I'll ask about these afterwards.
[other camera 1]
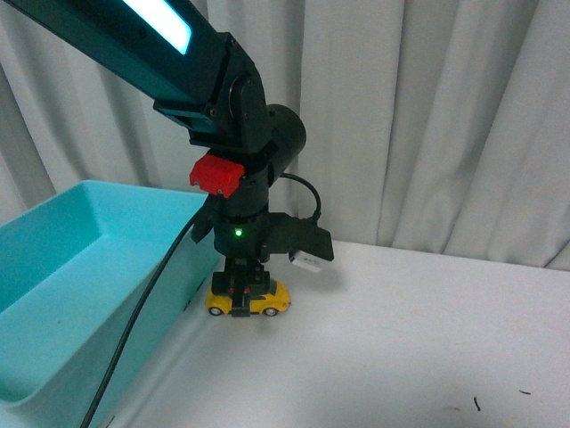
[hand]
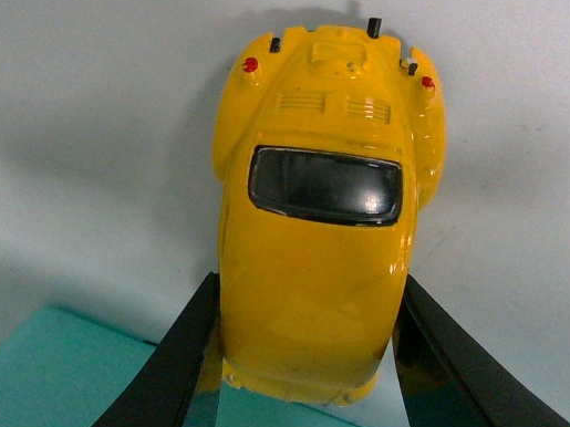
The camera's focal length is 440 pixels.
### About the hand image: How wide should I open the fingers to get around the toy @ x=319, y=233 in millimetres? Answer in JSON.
{"estimate_mm": 35}

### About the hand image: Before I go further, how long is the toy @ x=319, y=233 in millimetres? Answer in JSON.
{"estimate_mm": 76}

